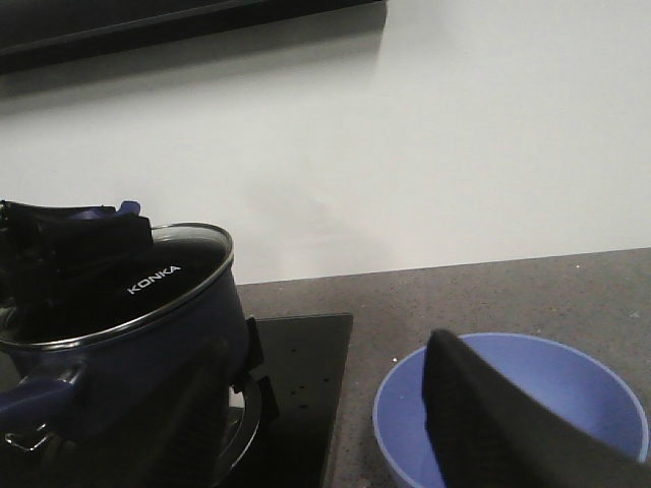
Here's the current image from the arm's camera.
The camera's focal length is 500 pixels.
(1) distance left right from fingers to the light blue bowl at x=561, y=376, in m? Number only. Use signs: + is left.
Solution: -0.16
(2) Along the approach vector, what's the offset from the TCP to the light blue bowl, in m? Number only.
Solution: 0.18
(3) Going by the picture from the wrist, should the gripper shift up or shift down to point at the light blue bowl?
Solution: down
